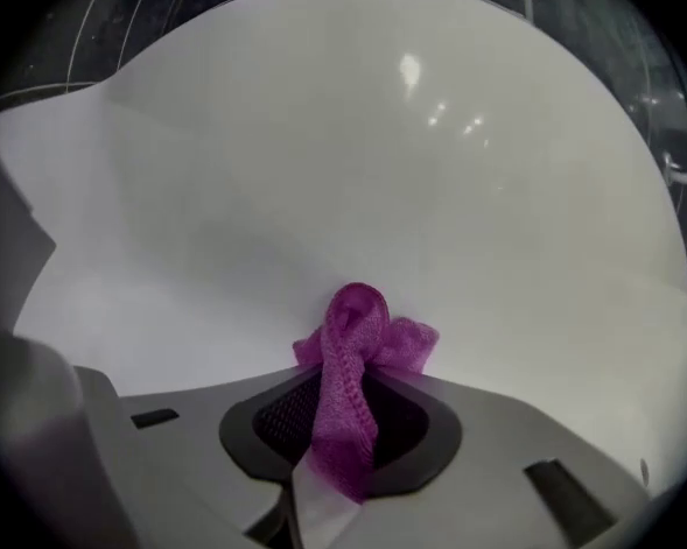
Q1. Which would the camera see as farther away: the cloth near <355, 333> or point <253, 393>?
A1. The cloth near <355, 333>.

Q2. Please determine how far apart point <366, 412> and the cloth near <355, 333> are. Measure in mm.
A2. 42 mm.

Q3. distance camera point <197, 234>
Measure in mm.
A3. 97 mm.

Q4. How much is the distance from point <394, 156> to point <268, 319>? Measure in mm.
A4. 126 mm.

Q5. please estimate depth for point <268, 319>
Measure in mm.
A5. 101 mm.

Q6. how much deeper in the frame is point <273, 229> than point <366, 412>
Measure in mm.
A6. 27 mm.

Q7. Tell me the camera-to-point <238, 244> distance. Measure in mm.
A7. 99 mm.

